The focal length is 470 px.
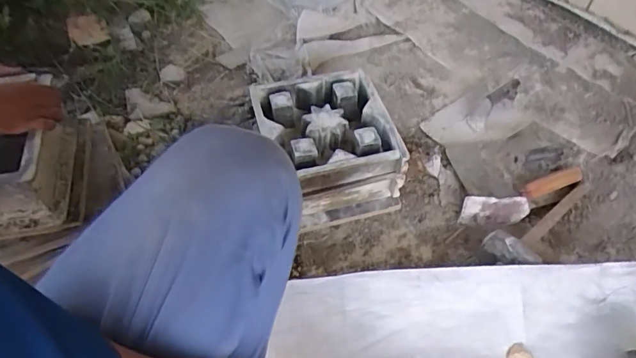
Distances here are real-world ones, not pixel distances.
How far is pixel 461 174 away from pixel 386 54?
433 millimetres

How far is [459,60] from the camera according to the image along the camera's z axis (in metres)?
1.205

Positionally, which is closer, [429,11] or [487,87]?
[487,87]

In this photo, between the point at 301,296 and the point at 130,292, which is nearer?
the point at 130,292

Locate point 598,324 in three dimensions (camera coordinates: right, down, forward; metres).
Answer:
(0.443, 0.230, 0.741)

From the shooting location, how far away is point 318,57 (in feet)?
3.710

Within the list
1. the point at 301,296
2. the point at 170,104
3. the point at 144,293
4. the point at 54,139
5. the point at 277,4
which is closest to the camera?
the point at 144,293

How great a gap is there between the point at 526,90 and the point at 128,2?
961 mm

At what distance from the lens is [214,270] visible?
362 millimetres

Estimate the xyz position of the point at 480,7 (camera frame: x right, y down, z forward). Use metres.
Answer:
(0.461, -0.486, 1.335)

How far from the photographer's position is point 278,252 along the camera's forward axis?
1.291 feet

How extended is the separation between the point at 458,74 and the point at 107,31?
0.826 meters

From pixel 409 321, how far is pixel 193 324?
450 millimetres

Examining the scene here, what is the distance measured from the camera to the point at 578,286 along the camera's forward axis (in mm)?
750

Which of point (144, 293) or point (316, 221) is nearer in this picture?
point (144, 293)

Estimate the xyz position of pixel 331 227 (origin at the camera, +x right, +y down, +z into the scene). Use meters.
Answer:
(0.024, 0.086, 0.833)

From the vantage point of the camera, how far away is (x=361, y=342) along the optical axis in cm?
71.3

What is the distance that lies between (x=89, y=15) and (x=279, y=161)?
0.891 m

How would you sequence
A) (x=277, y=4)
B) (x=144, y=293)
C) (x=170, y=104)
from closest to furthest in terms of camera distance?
(x=144, y=293)
(x=170, y=104)
(x=277, y=4)

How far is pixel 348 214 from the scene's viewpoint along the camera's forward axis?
848 mm

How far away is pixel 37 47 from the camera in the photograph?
3.330 ft

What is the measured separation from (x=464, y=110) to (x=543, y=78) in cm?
29.2

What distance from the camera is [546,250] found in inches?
32.35
